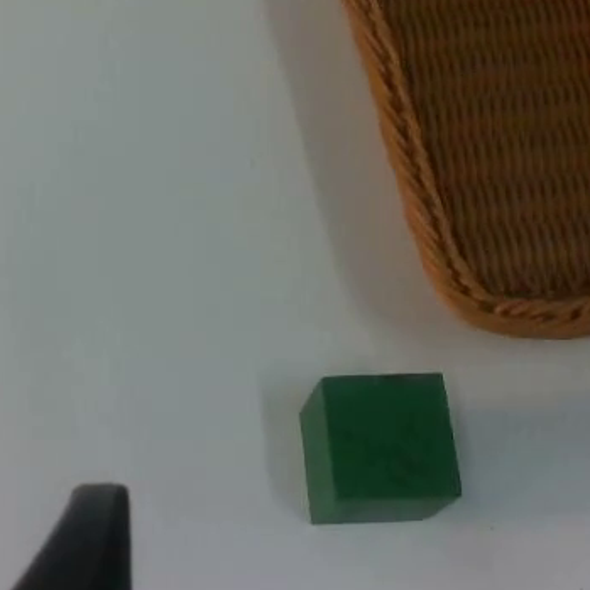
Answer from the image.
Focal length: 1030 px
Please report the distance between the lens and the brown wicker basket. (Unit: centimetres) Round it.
42 cm.
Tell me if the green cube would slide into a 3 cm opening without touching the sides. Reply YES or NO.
NO.
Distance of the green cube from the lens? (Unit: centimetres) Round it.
39 cm.
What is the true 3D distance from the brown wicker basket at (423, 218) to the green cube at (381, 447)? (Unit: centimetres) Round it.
9 cm.
